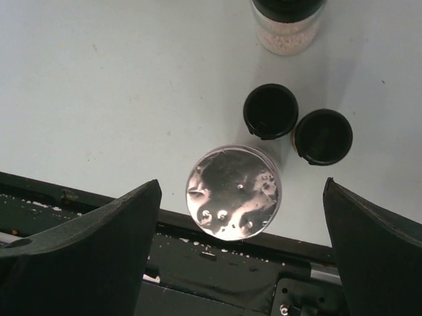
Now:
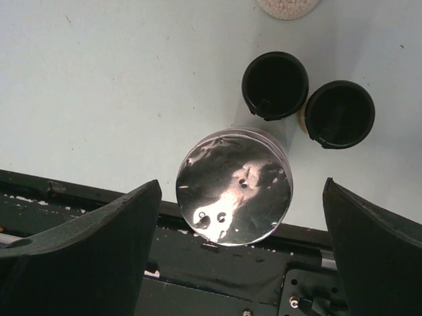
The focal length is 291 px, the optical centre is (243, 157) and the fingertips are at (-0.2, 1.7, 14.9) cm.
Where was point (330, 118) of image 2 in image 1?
[315, 139]
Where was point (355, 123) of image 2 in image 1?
[336, 144]
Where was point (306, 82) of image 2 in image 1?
[296, 110]
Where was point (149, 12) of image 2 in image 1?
[165, 44]
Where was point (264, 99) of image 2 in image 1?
[261, 122]
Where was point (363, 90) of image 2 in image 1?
[343, 117]
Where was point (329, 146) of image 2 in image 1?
[314, 163]
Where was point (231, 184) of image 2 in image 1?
[231, 188]
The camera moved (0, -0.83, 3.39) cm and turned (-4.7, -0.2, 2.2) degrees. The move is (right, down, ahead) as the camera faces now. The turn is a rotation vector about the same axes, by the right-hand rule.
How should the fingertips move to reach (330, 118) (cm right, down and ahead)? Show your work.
Same point in image 1: (315, 139)
Lens distortion: small
Without the rotation = (315, 139) rotated by (4.7, 0.2, -2.2) degrees = (316, 112)
Parallax in x = 316 - 330 = -14 px
Pixels from centre = 316 - 243 = 73 px
Depth = (focal length × move right - pixels from centre × move ahead) / parallax = (291 × 0 - 73 × 3.39) / (-14) = (0 - 247.47) / (-14) = -247.47 / (-14) = 17.7 cm
Right of the camera = (x - centre x) × depth / focal length = (330 - 243) × 17.7 / 291 = 5.3 cm
Down from the camera = (y - centre y) × depth / focal length = (118 - 157) × 17.7 / 291 = -2.4 cm
From the fingertips = (right, down, depth) - fingertips = (5.3, -2.4, 17.7) - (-0.2, 1.7, 14.9) = (5.5, -4.1, 2.8) cm
Would the fingertips close on that exact spot? no
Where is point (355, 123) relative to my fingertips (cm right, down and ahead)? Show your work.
Same point in image 1: (336, 144)
Lens distortion: small
Without the rotation = (336, 144) rotated by (4.7, 0.2, -2.2) degrees = (337, 116)
Parallax in x = 337 - 355 = -18 px
Pixels from centre = 337 - 243 = 94 px
Depth = (focal length × move right - pixels from centre × move ahead) / parallax = (291 × 0 - 94 × 3.39) / (-18) = (0 - 318.66) / (-18) = -318.66 / (-18) = 17.7 cm
Right of the camera = (x - centre x) × depth / focal length = (355 - 243) × 17.7 / 291 = 6.8 cm
Down from the camera = (y - centre y) × depth / focal length = (123 - 157) × 17.7 / 291 = -2.1 cm
From the fingertips = (right, down, depth) - fingertips = (6.8, -2.1, 17.7) - (-0.2, 1.7, 14.9) = (7.0, -3.8, 2.8) cm
Would the fingertips close on that exact spot? no
